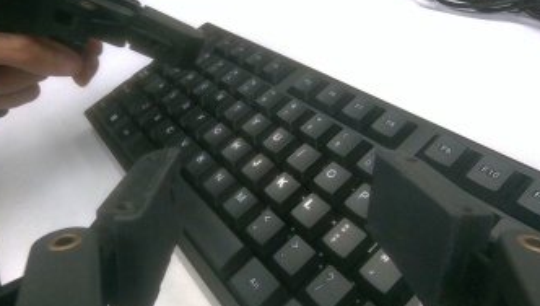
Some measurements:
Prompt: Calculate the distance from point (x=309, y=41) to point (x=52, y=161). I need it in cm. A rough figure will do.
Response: roughly 22 cm

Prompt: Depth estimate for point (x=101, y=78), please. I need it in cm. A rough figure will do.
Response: roughly 32 cm

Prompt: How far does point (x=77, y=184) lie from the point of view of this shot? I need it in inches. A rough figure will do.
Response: roughly 9 in

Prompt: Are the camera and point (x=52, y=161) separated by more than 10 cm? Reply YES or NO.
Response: YES

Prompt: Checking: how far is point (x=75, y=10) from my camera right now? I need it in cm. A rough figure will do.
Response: roughly 16 cm

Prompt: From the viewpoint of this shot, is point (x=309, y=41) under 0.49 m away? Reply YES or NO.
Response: YES

